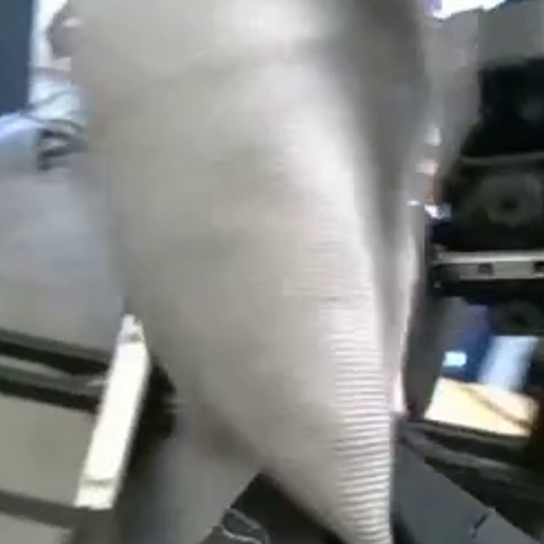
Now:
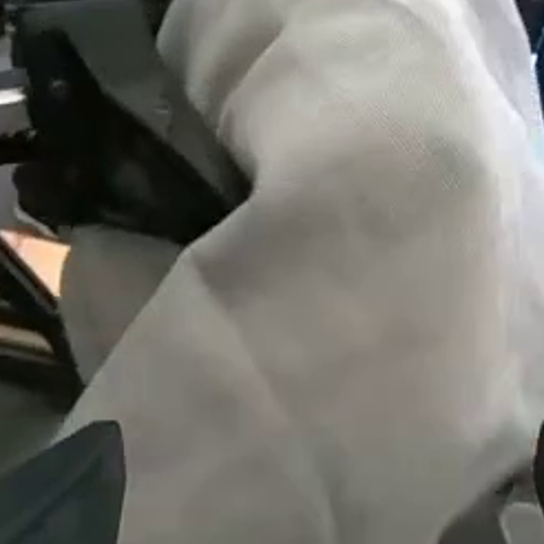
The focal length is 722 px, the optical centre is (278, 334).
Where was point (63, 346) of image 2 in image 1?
hidden
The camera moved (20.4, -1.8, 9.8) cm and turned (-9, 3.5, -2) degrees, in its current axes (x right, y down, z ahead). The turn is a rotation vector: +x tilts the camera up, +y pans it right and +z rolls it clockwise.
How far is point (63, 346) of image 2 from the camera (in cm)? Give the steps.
In image 1: hidden, so can't triangulate
Depth by eye: about 52.6 cm
